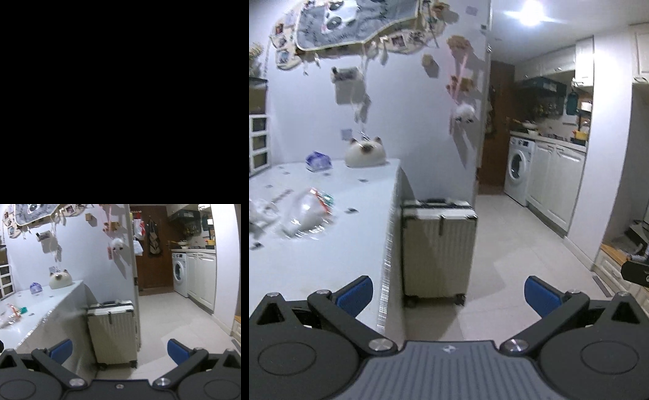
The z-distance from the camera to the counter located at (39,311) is 560 mm.
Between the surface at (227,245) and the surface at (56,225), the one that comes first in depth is the surface at (56,225).
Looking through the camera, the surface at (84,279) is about 1168 mm away.
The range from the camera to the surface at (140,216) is 2816 mm.
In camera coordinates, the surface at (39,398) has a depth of 40 mm.
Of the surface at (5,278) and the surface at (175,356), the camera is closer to the surface at (175,356).
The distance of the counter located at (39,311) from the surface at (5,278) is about 885 mm.
